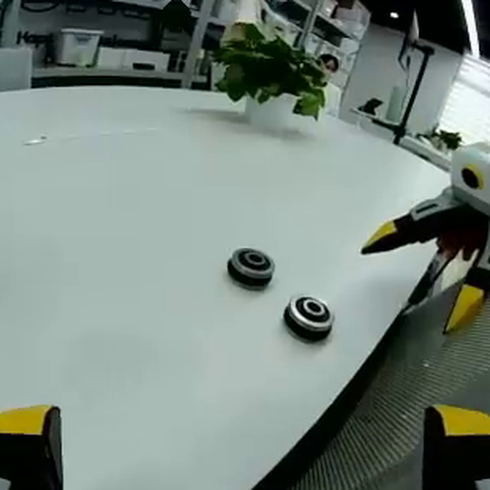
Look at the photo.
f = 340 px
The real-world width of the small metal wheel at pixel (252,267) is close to 4.0 cm.
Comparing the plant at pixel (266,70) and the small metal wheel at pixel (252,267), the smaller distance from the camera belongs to the small metal wheel.
